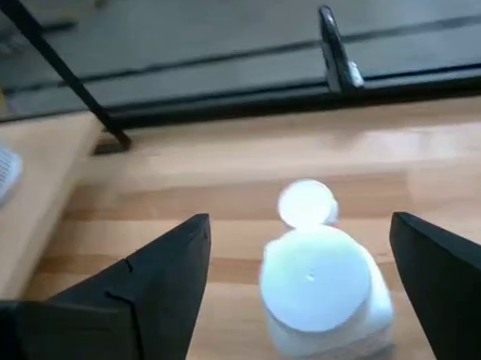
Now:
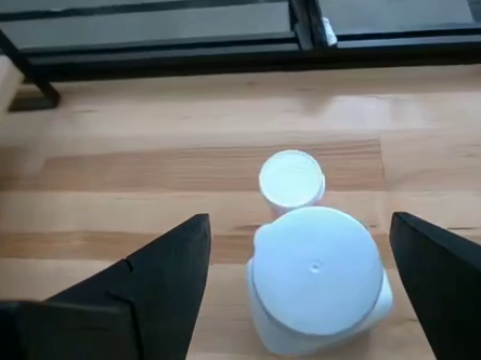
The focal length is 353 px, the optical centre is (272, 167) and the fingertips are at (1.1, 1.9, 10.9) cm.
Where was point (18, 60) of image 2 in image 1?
[100, 113]
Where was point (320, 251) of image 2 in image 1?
[315, 262]
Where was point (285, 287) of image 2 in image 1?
[285, 292]
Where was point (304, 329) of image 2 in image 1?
[300, 326]
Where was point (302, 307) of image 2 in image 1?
[298, 308]
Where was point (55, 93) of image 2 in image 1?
[127, 139]
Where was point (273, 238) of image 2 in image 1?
[278, 251]
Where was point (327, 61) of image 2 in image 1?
[359, 100]
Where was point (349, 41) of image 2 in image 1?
[377, 81]
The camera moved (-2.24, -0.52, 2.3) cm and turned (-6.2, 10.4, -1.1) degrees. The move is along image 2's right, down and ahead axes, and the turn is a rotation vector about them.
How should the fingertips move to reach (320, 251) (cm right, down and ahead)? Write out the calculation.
Match in image 1: (315, 262)
Lens distortion: small
Corrected for the turn = (315, 262) rotated by (6.2, -10.4, 1.1) degrees = (249, 222)
Shift in x = 249 − 320 = -71 px
Pixels from centre = 249 − 272 = -23 px
Depth = (focal length × move right − pixels from centre × move ahead) / shift = (353 × (-2.24) − (-23) × 2.3) / (-71) = (-790.72 − (-52.9)) / (-71) = -737.82 / (-71) = 10.4 cm
Right of the camera = (x − centre x) × depth / focal length = (320 − 272) × 10.4 / 353 = 1.4 cm
Down from the camera = (y − centre y) × depth / focal length = (251 − 167) × 10.4 / 353 = 2.5 cm
Offset = (right, down, depth) − fingertips = (1.4, 2.5, 10.4) − (1.1, 1.9, 10.9) = (0.3, 0.6, -0.5) cm
Between the fingers? yes
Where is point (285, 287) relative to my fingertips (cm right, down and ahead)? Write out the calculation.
Match in image 1: (285, 292)
Lens distortion: small
Corrected for the turn = (285, 292) rotated by (6.2, -10.4, 1.1) degrees = (219, 251)
Shift in x = 219 − 285 = -66 px
Pixels from centre = 219 − 272 = -53 px
Depth = (focal length × move right − pixels from centre × move ahead) / shift = (353 × (-2.24) − (-53) × 2.3) / (-66) = (-790.72 − (-121.9)) / (-66) = -668.82 / (-66) = 10.1 cm
Right of the camera = (x − centre x) × depth / focal length = (285 − 272) × 10.1 / 353 = 0.4 cm
Down from the camera = (y − centre y) × depth / focal length = (287 − 167) × 10.1 / 353 = 3.4 cm
Offset = (right, down, depth) − fingertips = (0.4, 3.4, 10.1) − (1.1, 1.9, 10.9) = (-0.7, 1.5, -0.8) cm
Between the fingers? maybe
